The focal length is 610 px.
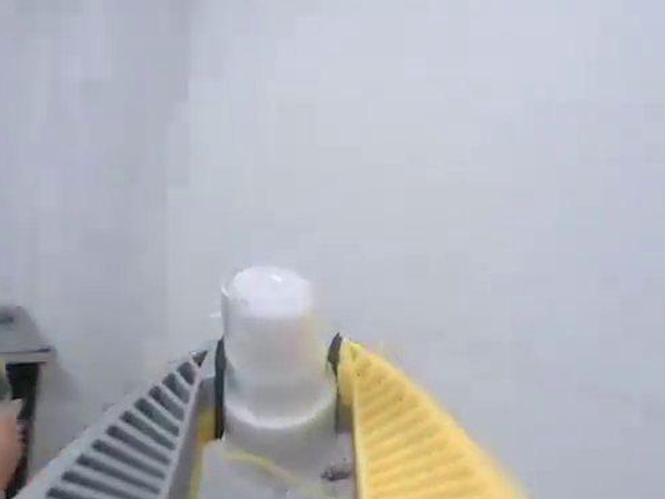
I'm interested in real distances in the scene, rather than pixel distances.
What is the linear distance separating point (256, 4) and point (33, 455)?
1320mm

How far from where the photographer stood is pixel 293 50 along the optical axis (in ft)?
3.771

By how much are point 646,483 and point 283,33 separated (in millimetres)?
936

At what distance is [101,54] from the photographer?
5.062 ft

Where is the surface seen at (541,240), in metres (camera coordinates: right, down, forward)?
(0.255, -0.011, 0.766)

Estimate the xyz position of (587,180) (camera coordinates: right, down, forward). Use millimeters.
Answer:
(294, -80, 727)

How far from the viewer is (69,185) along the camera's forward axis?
1.582 m

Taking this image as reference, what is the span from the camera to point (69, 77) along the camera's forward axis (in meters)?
1.552

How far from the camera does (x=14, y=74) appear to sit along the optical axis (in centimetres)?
152.7

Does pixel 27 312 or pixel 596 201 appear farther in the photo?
pixel 27 312

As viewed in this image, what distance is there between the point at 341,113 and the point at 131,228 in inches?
32.80

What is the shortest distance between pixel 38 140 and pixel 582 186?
4.469 feet

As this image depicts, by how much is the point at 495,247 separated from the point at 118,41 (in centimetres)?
117.5

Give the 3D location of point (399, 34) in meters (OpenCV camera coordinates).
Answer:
(0.104, -0.332, 0.954)

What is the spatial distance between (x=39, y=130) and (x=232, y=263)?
70.5cm

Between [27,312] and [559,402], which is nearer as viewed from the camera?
[559,402]

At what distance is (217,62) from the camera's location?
135.0 centimetres

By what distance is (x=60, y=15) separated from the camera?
1542mm

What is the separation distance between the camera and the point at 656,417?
664mm

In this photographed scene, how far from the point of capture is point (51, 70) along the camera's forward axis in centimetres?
155.1

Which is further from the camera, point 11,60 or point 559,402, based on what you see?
point 11,60
